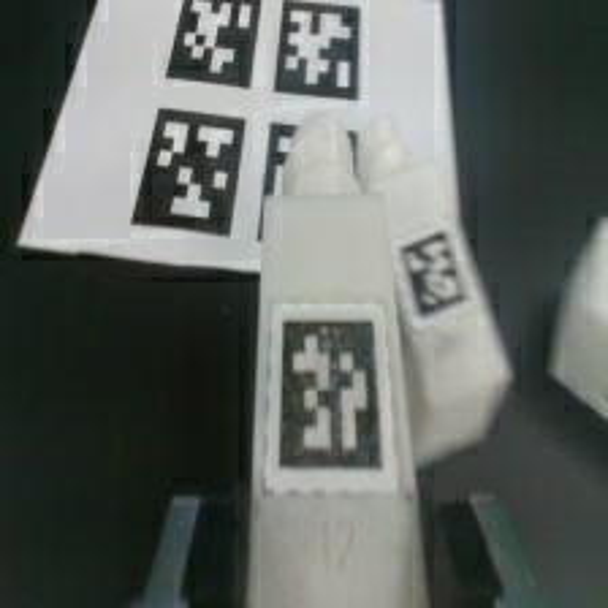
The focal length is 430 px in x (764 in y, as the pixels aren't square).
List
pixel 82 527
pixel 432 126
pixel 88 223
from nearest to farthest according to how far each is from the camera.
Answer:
1. pixel 82 527
2. pixel 88 223
3. pixel 432 126

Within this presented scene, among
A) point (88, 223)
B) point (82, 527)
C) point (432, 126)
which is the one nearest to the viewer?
point (82, 527)

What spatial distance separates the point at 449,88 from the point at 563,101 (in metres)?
0.065

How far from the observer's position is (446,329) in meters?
0.160

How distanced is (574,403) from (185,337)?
169 mm

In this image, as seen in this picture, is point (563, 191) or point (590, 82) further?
point (590, 82)

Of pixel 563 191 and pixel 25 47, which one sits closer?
pixel 563 191

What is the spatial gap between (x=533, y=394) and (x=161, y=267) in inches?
6.70

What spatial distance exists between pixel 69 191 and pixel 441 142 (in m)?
0.194

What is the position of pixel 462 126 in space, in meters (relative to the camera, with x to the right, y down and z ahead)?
(0.085, -0.054, 0.237)

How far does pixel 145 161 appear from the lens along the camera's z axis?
0.225m

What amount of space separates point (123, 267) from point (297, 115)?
0.101 m

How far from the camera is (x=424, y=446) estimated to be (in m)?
0.168

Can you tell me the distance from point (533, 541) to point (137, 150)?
211 mm

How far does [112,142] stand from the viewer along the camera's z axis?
0.752ft

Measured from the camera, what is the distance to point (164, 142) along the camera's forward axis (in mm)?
230

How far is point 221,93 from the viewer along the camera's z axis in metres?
0.243

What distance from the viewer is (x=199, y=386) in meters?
0.183

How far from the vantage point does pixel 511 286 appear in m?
0.203

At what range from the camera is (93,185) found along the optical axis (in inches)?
8.63

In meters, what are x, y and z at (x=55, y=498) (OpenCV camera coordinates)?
(-0.098, 0.043, 0.167)

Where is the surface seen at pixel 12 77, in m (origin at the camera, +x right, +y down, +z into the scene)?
(-0.170, -0.072, 0.246)

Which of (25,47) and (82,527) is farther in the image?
(25,47)
